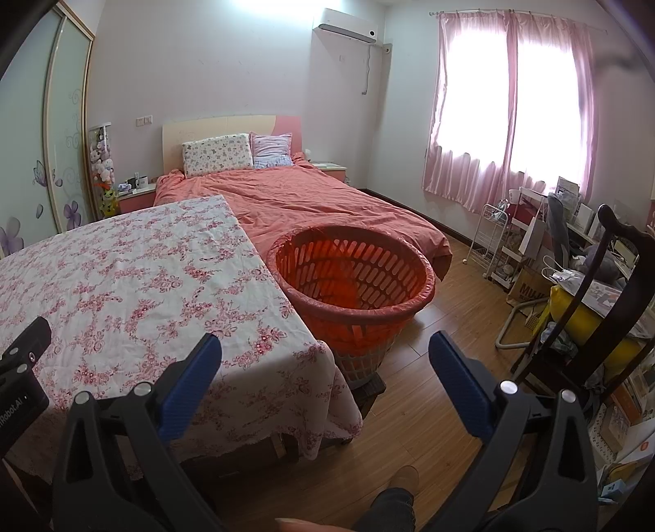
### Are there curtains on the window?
Yes, pink curtains hang over the window.

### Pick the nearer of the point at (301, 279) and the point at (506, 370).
Should be the point at (301, 279).

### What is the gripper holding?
Nothing

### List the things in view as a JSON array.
["bed", "pillows", "floral cloth", "laundry basket", "nightstands", "wardrobe", "air conditioner", "window", "curtains", "chair", "white rack", "stuffed toys", "gripper"]

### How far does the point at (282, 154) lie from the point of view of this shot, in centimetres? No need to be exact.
Somewhere near 240cm.

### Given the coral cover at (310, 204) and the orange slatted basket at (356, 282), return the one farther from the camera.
The coral cover is more distant.

